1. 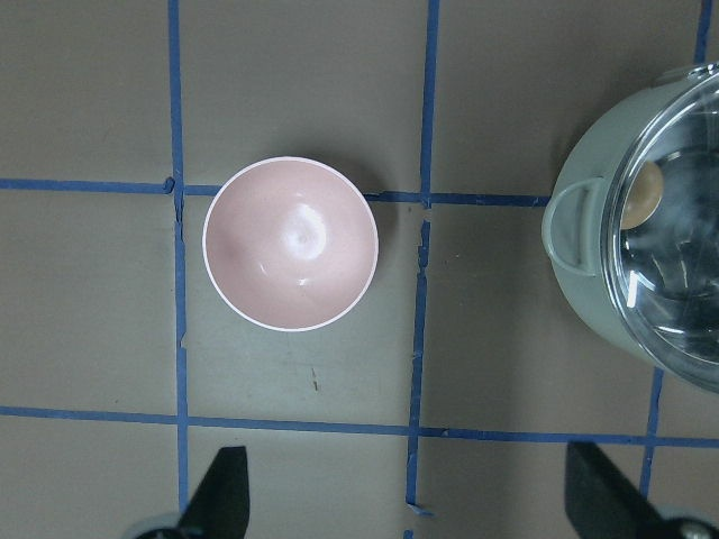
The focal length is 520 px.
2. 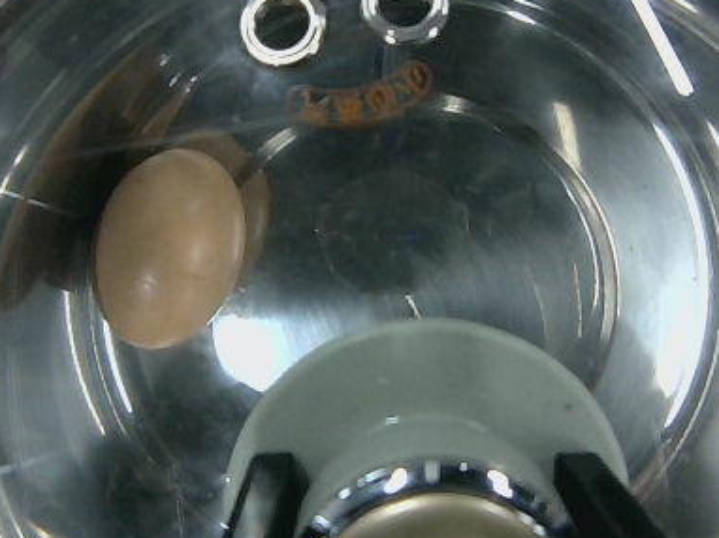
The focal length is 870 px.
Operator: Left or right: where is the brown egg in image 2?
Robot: Left
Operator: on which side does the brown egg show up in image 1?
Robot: Right
